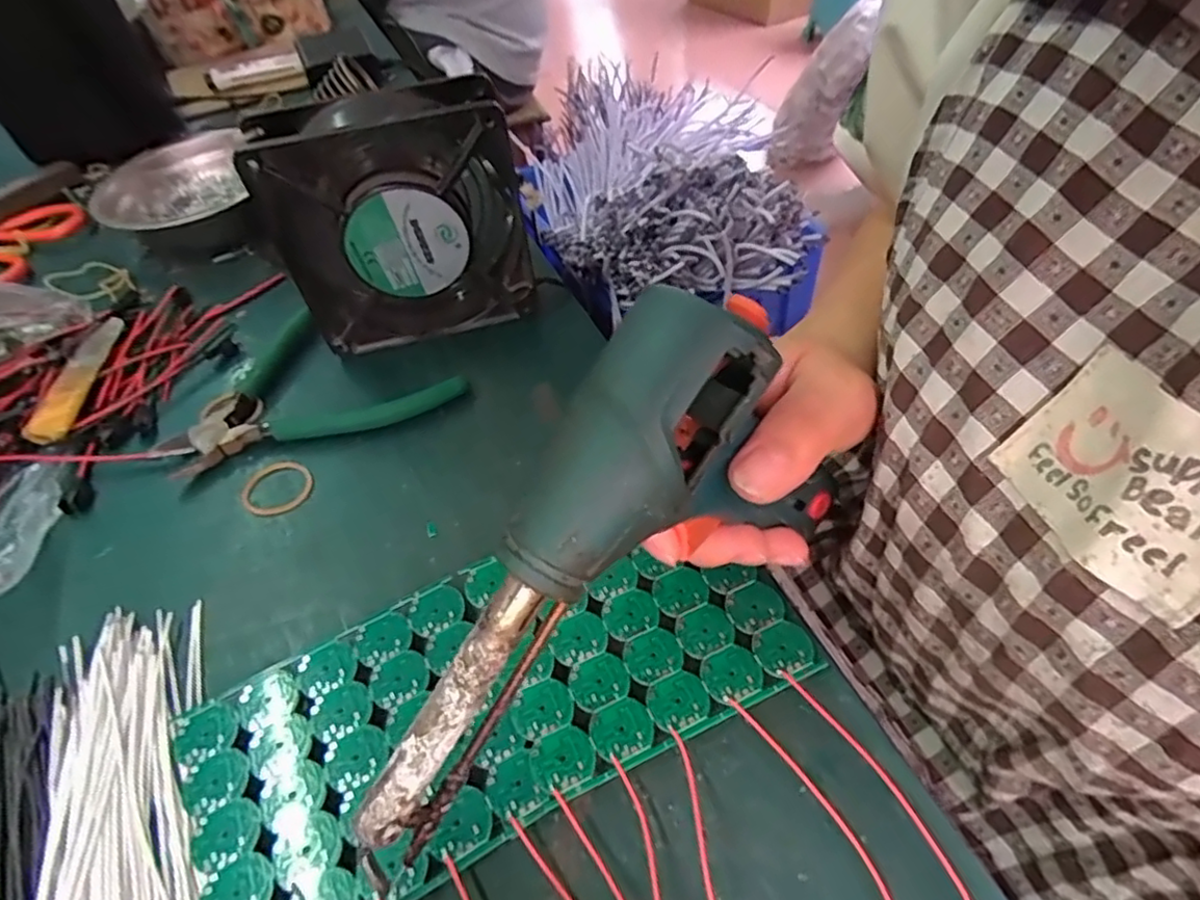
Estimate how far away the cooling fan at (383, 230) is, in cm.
33.8
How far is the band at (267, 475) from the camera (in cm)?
30.8
